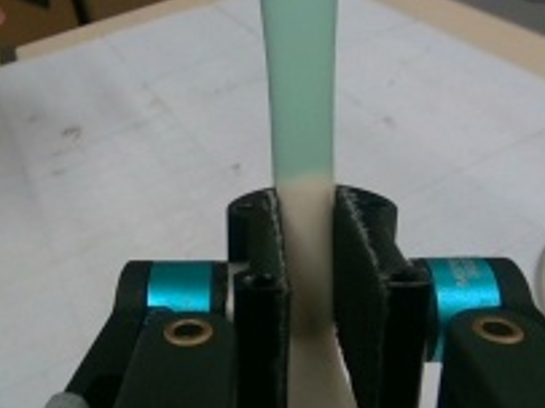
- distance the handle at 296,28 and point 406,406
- 5.9 cm.
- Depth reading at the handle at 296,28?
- 9.3 cm.
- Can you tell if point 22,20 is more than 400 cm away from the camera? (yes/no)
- No.
